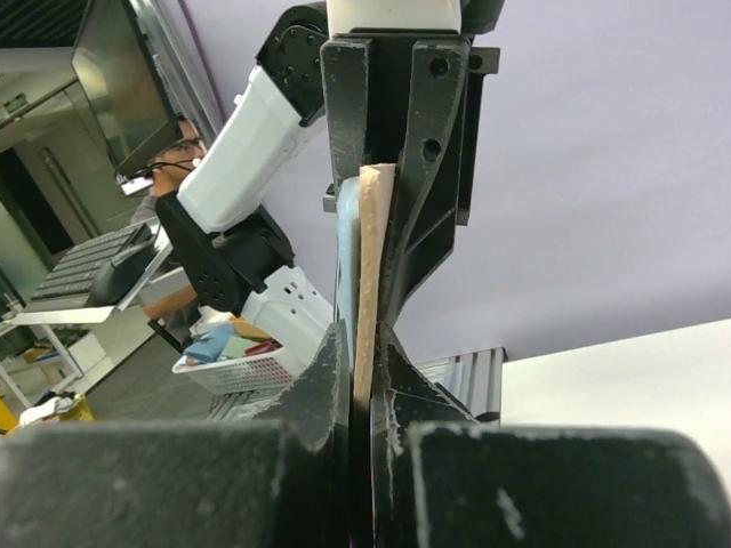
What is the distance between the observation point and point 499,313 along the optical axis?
0.768m

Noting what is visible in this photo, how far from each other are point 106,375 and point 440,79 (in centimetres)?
459.0

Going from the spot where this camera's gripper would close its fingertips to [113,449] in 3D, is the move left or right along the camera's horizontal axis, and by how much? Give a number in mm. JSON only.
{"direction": "left", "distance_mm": 16}

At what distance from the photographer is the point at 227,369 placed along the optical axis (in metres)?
0.948

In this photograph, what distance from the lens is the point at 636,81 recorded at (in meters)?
0.585

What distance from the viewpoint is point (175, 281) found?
0.798 m

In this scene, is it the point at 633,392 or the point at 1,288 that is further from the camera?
the point at 1,288

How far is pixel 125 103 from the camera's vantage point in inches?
26.68

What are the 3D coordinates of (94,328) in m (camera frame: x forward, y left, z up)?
(4.120, 2.266, -0.454)

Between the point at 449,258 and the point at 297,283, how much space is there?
323 mm

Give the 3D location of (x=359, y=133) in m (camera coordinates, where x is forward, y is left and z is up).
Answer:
(0.211, 0.003, 0.060)

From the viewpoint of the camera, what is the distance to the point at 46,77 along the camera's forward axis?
441.1 centimetres

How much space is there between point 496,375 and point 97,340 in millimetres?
4211

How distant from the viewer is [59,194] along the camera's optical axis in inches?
182.12

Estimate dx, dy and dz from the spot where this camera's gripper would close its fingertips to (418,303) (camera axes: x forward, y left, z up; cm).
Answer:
(64.7, -8.6, -3.0)

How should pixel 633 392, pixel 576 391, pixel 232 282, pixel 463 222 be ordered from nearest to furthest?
pixel 463 222, pixel 232 282, pixel 633 392, pixel 576 391

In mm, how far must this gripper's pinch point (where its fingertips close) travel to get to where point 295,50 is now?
230

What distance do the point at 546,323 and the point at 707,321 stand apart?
214mm

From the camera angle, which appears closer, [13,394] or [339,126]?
[339,126]

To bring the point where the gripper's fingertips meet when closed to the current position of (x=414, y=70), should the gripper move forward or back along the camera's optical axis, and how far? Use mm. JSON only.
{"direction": "forward", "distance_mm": 52}

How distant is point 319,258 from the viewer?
813 mm

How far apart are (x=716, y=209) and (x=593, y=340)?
243 millimetres

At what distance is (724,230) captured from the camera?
62.9cm

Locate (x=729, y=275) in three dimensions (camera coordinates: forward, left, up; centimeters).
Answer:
(65.0, -48.6, -0.2)

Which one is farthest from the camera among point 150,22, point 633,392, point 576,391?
point 150,22

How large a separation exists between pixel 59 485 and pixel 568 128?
2.255 feet

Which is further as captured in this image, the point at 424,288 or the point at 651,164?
the point at 424,288
